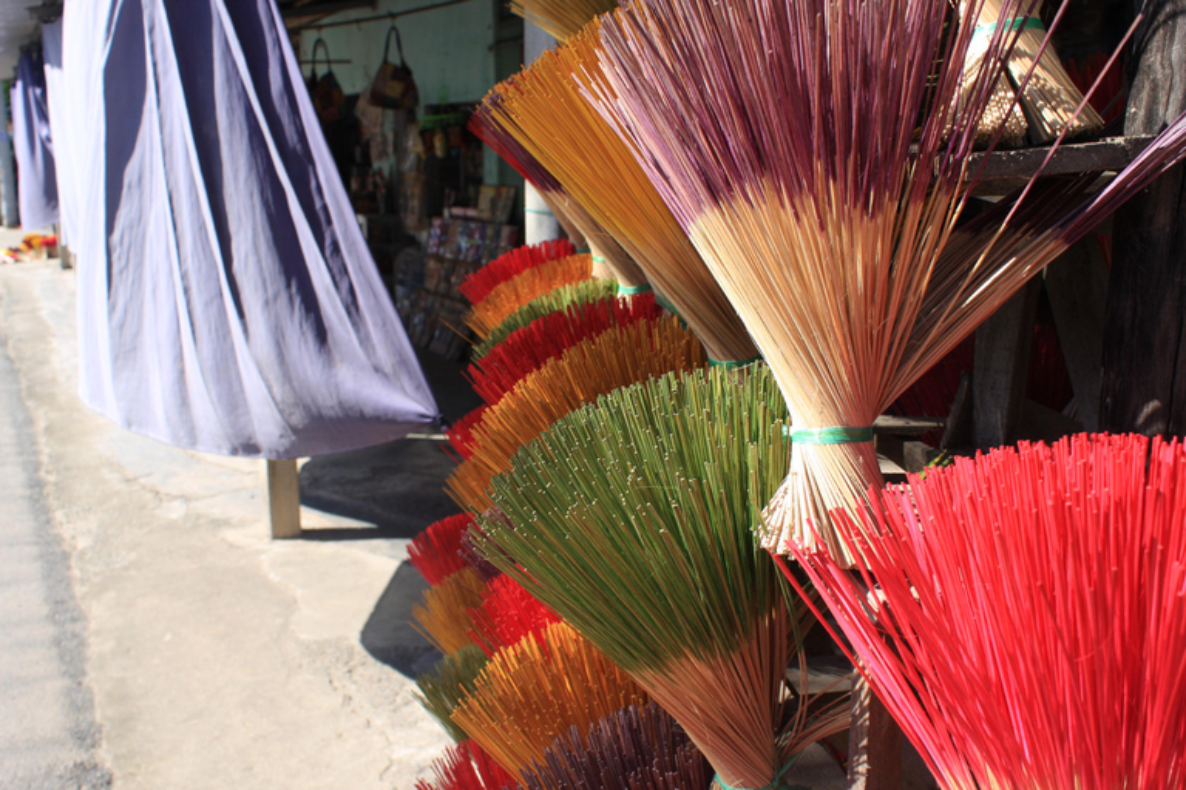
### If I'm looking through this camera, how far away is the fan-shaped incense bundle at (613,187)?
It's about 112.9 centimetres away.

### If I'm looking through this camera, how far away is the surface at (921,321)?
It's about 96.3 centimetres away.

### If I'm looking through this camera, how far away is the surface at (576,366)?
It's about 129.0 centimetres away.

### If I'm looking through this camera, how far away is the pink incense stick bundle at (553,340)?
It's about 144.6 centimetres away.

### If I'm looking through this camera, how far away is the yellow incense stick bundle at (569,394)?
It's about 127.9 centimetres away.

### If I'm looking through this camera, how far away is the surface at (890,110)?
It's about 87.2 centimetres away.

